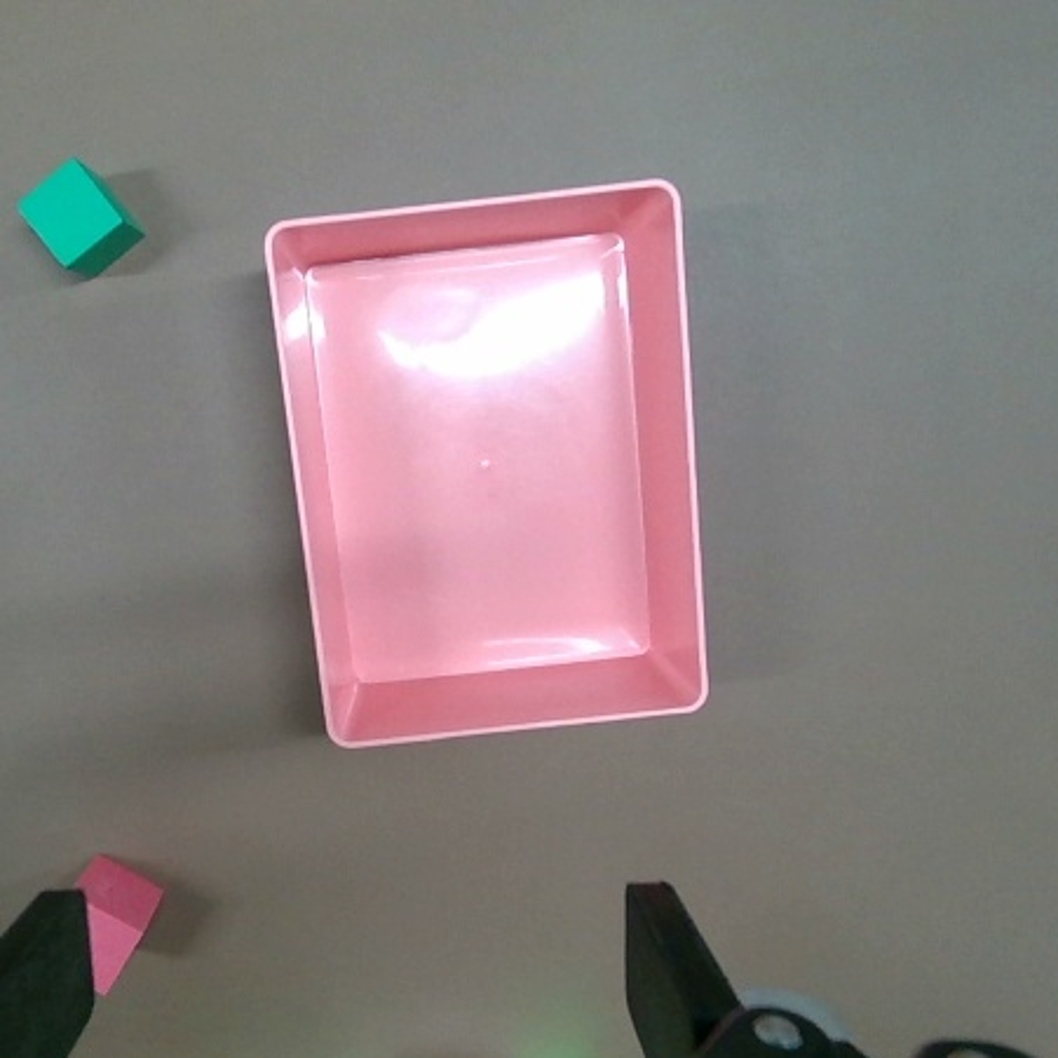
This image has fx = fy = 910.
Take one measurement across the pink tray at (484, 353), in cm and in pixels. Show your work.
Real size ~ 32.3 cm
Edges: (470, 203), (527, 725)
Size in pixels = sqrt((527 - 470)**2 + (725 - 203)**2) = 525 px
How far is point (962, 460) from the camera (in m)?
0.636
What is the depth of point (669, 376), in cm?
55.8
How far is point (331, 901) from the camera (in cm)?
70.1
